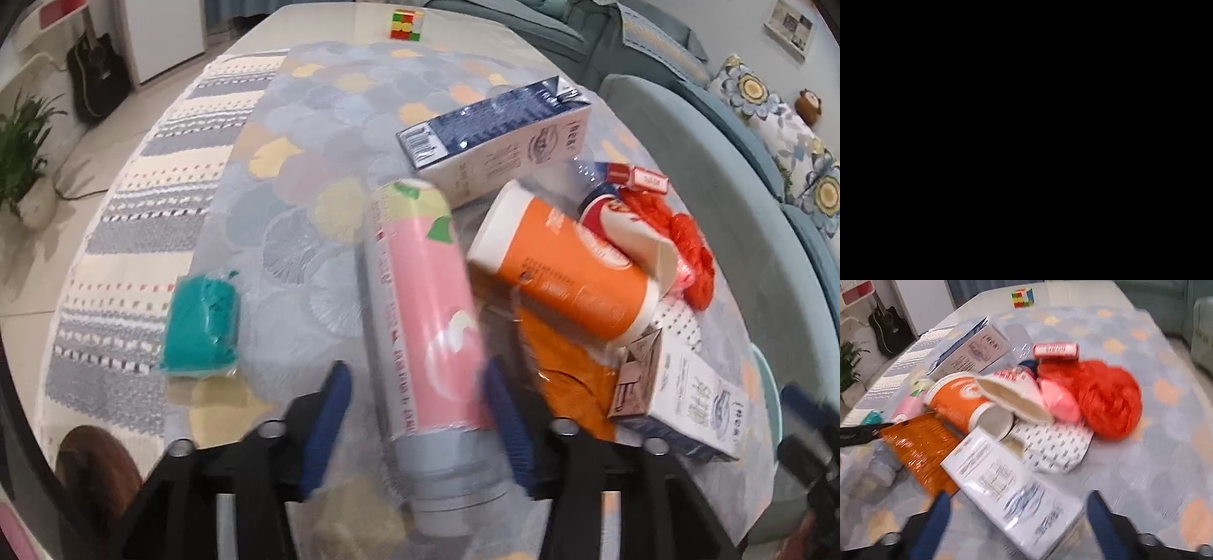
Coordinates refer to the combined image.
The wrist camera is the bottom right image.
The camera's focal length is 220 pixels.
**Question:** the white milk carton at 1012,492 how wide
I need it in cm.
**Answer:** 5.1 centimetres

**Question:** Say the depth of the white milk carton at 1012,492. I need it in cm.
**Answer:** About 17.3 centimetres.

